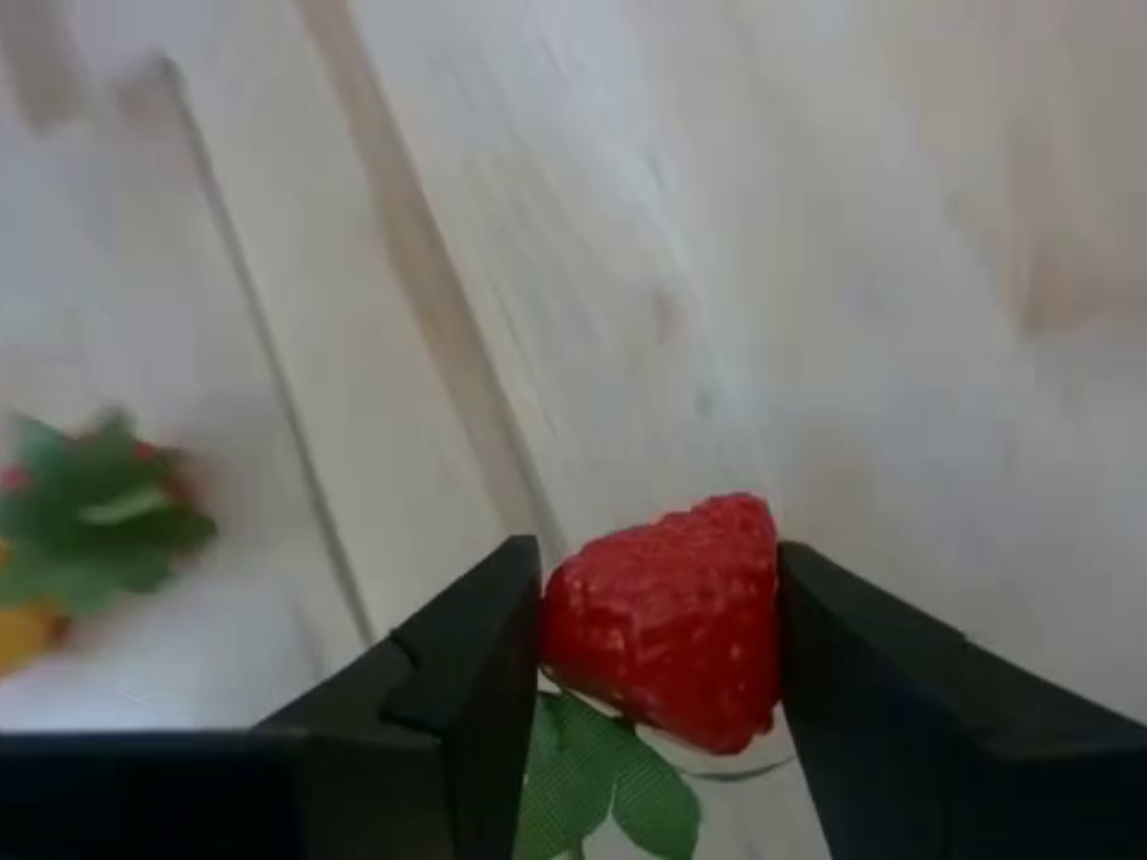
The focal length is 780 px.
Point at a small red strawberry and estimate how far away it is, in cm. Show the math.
Position in the image: (658, 617)
Opposite edges: (659, 521), (659, 727)
Span in the image = 727 - 521 = 206 px
Physical span ≈ 2.5 cm
Depth = focal length * physical span / span in the image = 780 * 2.5 / 206 = 9.5 cm
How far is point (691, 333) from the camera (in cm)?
14.4
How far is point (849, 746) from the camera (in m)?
0.08
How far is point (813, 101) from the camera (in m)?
0.14
